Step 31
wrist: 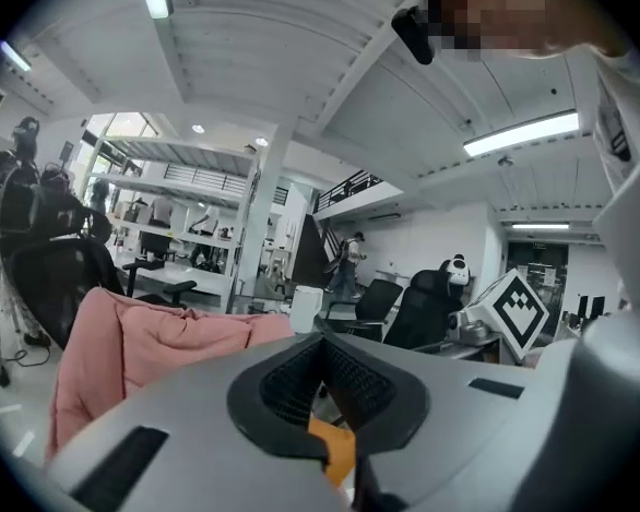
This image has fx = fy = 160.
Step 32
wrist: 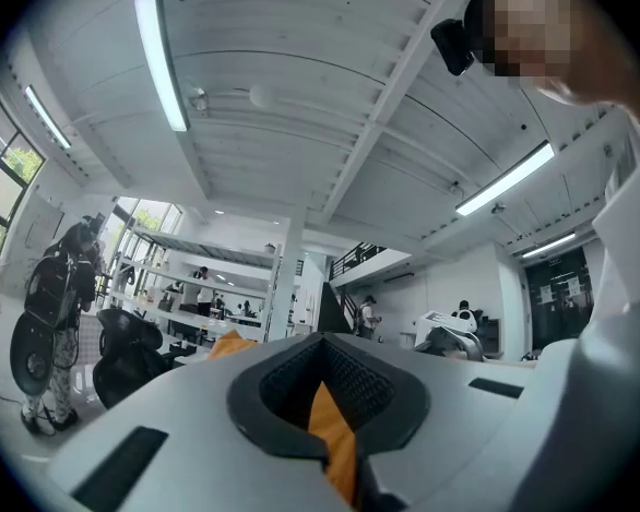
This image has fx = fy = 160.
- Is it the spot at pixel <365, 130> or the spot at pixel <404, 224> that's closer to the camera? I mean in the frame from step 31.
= spot at pixel <365, 130>
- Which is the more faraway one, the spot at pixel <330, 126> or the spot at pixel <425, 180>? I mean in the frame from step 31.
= spot at pixel <425, 180>
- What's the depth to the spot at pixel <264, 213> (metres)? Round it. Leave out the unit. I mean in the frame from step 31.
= 1.8
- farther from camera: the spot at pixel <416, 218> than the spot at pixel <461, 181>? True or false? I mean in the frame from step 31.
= True
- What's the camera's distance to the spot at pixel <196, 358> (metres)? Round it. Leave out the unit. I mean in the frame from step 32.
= 1.3
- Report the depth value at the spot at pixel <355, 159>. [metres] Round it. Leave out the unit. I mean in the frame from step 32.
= 1.4
